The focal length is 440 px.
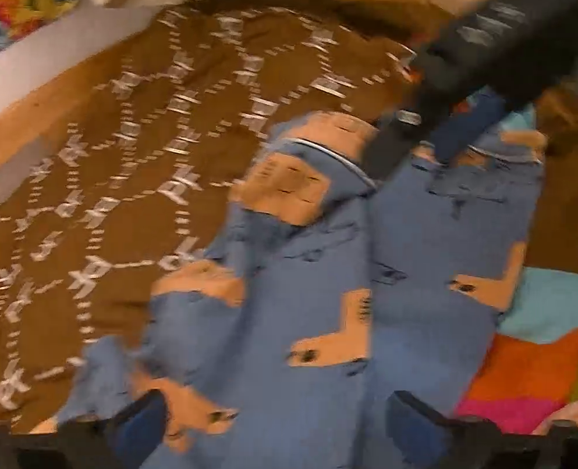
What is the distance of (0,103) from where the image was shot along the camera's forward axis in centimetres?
50.8

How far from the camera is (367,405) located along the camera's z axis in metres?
0.174

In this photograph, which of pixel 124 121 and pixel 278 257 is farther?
pixel 124 121

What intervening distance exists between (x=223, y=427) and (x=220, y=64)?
0.385 meters

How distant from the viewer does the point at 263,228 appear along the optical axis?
0.859ft

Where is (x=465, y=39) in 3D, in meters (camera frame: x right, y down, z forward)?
(0.072, -0.082, 0.154)

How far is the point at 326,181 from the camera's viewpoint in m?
0.261

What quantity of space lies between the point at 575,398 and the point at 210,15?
1.699 ft

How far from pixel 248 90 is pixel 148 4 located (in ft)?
0.665

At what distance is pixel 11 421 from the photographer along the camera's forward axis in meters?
0.260

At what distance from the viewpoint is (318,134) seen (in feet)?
0.890

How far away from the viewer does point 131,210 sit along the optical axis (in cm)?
36.0

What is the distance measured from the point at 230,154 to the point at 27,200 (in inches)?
10.97

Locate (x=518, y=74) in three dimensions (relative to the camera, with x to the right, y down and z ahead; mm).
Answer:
(98, -72, 159)

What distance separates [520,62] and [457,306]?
4.57 inches

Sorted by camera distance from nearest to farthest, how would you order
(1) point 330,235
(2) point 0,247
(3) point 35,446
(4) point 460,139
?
(3) point 35,446
(4) point 460,139
(1) point 330,235
(2) point 0,247

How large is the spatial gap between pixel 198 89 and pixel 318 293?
31.7cm

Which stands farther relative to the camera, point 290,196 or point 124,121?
point 124,121

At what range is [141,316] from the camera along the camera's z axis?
11.78 inches

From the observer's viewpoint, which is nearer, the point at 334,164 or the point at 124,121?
the point at 334,164

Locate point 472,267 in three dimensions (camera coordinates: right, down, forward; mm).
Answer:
(92, 14, 203)

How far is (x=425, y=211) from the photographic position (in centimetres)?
23.6

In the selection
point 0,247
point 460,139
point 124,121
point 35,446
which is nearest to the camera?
point 35,446
